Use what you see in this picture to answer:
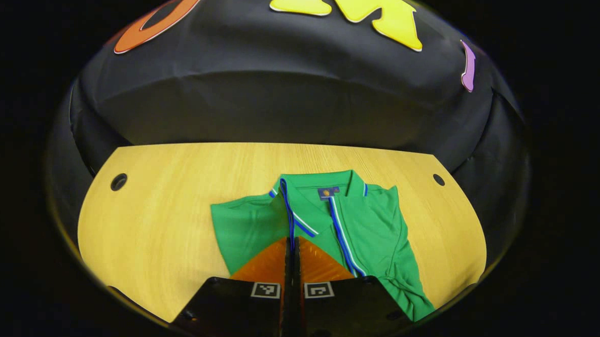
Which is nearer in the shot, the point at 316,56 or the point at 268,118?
the point at 316,56

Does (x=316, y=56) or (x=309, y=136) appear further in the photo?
(x=309, y=136)

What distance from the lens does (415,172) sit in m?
0.35

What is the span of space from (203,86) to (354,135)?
35.1cm

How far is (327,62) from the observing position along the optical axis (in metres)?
0.23

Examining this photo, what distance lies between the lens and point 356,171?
0.32 m

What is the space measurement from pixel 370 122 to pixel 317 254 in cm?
35.0

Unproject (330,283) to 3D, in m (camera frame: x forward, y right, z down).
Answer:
(0.063, 0.017, 0.067)

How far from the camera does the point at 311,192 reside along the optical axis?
0.26 meters

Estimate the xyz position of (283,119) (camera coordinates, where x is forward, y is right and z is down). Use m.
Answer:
(0.314, -0.032, -0.112)

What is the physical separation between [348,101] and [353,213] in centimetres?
24.6

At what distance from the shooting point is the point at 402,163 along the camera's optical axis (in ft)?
1.22

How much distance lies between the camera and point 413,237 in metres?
0.20

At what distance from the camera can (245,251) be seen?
16.4 centimetres

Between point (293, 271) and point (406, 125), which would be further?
point (406, 125)

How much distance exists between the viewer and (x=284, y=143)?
0.36 meters

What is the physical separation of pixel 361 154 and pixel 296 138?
0.534 ft

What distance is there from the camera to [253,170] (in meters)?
0.28

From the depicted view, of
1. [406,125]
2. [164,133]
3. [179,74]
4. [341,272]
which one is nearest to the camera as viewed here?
[341,272]

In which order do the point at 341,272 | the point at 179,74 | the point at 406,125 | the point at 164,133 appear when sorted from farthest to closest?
the point at 406,125, the point at 164,133, the point at 179,74, the point at 341,272

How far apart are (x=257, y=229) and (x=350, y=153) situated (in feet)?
0.93

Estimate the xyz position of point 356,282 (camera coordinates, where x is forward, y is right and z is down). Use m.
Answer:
(0.061, 0.030, 0.067)

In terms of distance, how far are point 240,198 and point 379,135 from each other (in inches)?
14.35
